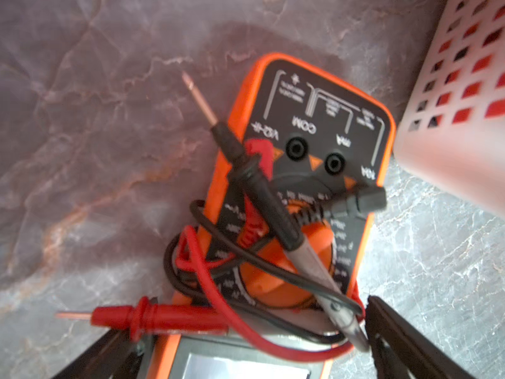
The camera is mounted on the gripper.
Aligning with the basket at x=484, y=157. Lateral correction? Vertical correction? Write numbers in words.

three inches to the right, two inches up

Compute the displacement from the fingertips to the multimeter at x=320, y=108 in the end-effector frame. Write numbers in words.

one inch to the right, three inches up, one inch forward

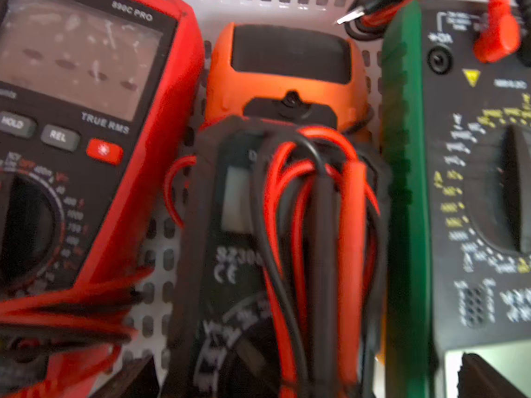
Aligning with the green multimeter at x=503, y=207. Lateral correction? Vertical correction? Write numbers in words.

three inches to the right, one inch up

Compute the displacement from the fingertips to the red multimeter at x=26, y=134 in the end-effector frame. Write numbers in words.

four inches to the left, two inches up, two inches forward

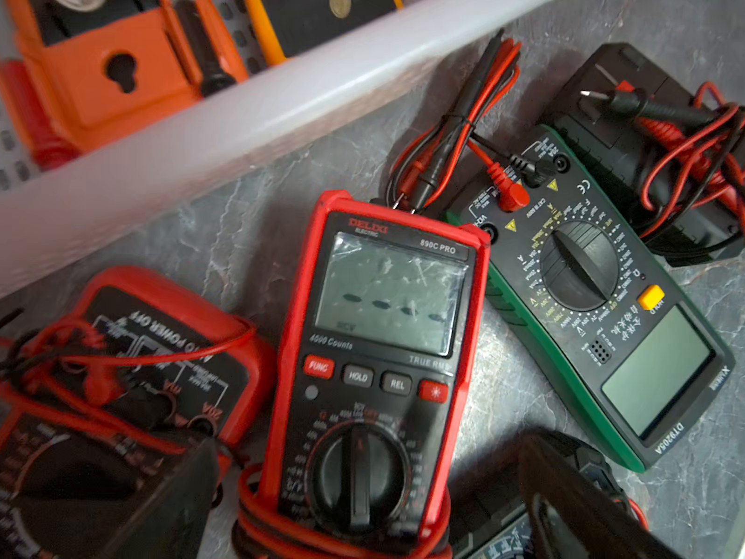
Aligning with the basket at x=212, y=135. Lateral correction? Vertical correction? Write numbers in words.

one inch to the left, three inches up

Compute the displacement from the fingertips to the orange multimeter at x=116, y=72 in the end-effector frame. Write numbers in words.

four inches to the left, four inches up, three inches forward

